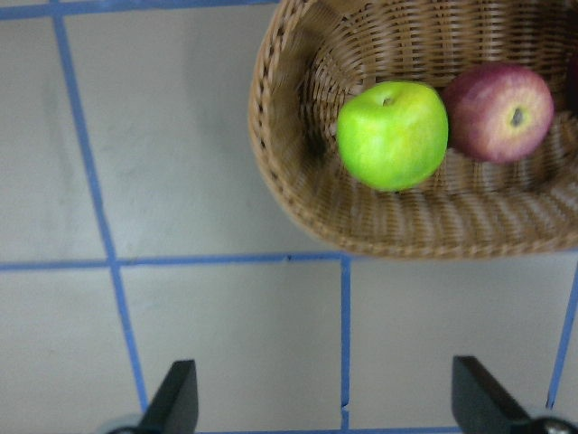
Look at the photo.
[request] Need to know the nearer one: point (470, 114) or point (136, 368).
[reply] point (470, 114)
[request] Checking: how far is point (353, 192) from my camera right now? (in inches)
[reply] 14.9 in
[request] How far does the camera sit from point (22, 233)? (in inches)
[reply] 16.5 in
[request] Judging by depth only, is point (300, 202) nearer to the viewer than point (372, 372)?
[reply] yes
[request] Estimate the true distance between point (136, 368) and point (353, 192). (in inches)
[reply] 12.5 in
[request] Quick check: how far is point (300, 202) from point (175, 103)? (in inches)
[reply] 5.8 in
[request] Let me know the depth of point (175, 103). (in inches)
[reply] 14.6 in
